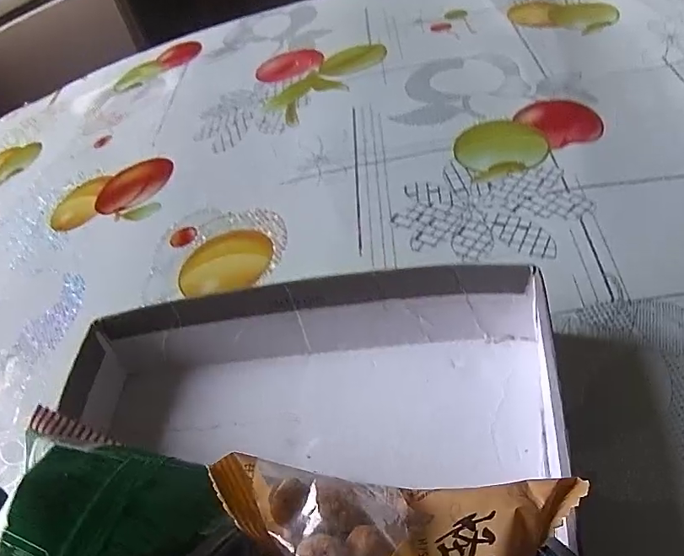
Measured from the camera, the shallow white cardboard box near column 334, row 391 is 25 centimeters away.
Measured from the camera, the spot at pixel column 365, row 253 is 31 centimeters away.
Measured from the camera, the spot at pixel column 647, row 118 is 33 centimeters away.
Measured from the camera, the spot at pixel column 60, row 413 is 23 centimeters away.
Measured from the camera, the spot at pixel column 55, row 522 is 15 centimeters away.
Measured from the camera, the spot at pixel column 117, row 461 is 17 centimeters away.
